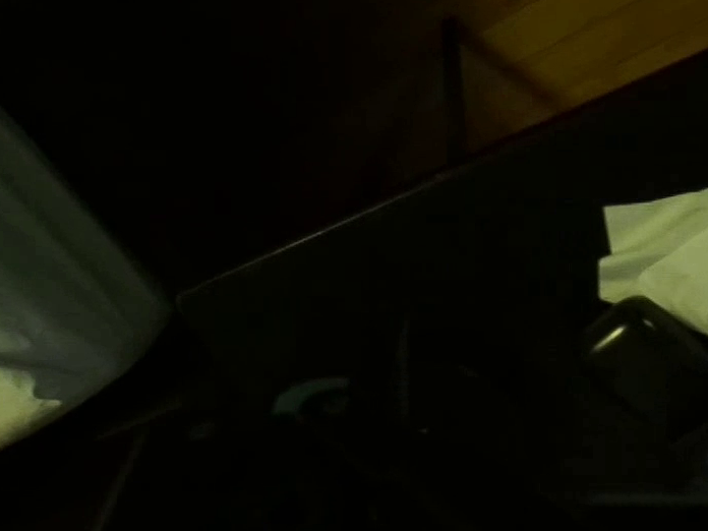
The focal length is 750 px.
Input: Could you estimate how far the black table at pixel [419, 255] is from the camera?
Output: 43.2 cm
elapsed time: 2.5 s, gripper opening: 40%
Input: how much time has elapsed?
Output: 2.5 seconds
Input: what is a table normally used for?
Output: putting things on
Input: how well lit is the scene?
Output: it's very dark, with most of the view in shadow.
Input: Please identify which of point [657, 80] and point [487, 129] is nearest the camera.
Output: point [657, 80]
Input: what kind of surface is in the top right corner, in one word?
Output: floor
